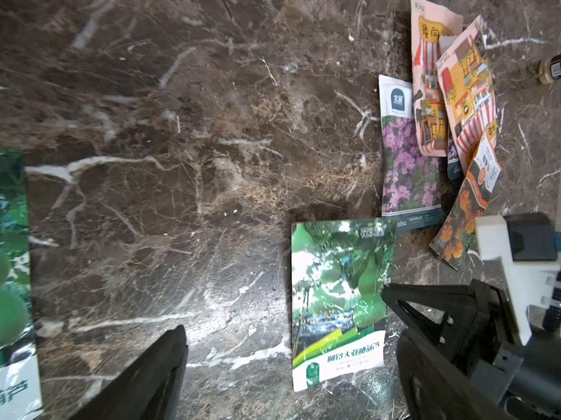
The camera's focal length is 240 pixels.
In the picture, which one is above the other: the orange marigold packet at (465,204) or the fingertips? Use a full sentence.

The orange marigold packet at (465,204) appears above the fingertips in the picture.

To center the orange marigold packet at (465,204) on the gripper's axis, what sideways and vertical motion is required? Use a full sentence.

To center the orange marigold packet at (465,204) on the tool axis, the gripper moves 10.0 in right and 2.2 in down.

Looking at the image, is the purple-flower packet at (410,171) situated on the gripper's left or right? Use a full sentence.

From the hand's current position, the purple-flower packet at (410,171) is to the right.

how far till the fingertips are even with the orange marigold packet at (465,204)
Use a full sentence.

Moving straight along its axis, the tool tip reaches the level of the orange marigold packet at (465,204) after 9.5 in.

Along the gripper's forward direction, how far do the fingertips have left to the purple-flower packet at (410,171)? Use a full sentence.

Along where the gripper points, the separation between its tips and the purple-flower packet at (410,171) is 8.6 in.

